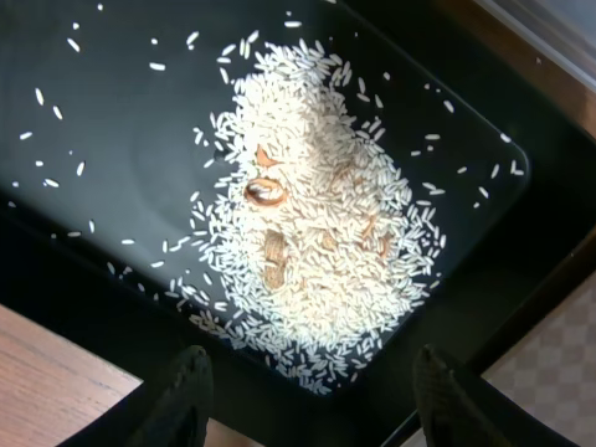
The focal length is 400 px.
Looking at this photo, what's the depth of point (x=284, y=236), in cm? -> 19.2
Quick one: depth of point (x=364, y=390), in cm? -> 21.7
I want to know how far point (x=266, y=417) is from the camera. I need it in cm. -> 19.8
Can you tell how far point (x=215, y=302) is from the camera, in cm? -> 20.8
I want to know how far point (x=32, y=328) is from the camera. I need it in cm. -> 22.0
Compute the depth of point (x=130, y=176) in camera coordinates. I need it in cm. -> 18.8
